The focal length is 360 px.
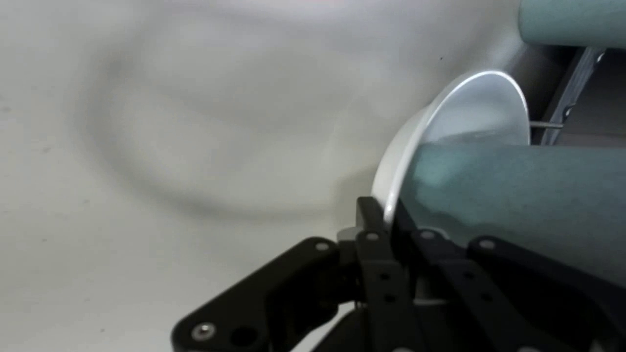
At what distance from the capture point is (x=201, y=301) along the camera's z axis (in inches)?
5.91

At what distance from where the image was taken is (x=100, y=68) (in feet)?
0.37

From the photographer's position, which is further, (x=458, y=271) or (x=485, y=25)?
(x=485, y=25)

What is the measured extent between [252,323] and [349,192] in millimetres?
123

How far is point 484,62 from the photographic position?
0.29 meters

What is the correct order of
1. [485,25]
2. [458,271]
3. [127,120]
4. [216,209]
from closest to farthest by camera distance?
[458,271] → [127,120] → [216,209] → [485,25]

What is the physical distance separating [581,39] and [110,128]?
1.173 ft

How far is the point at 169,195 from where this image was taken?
13.3 centimetres

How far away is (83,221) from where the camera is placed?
116 millimetres

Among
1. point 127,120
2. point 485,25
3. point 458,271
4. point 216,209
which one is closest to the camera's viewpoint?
point 458,271

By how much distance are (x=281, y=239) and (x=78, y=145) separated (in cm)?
9.4

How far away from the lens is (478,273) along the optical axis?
0.324 ft

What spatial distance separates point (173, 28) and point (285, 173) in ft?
0.25

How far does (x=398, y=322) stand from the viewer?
0.08 m

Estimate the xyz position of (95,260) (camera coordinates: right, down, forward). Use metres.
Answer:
(-0.074, 0.028, 0.120)

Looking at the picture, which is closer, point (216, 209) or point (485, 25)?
point (216, 209)

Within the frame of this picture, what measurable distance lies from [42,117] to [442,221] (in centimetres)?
15.7

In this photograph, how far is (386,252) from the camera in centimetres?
11.5

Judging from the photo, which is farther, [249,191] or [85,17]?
[249,191]

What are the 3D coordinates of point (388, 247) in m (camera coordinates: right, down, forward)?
(0.025, 0.023, 0.121)

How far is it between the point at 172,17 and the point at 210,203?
0.227 feet

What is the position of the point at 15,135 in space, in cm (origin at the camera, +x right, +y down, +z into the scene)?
(-8.4, -1.2, 10.1)

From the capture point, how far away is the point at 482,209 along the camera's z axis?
0.499ft
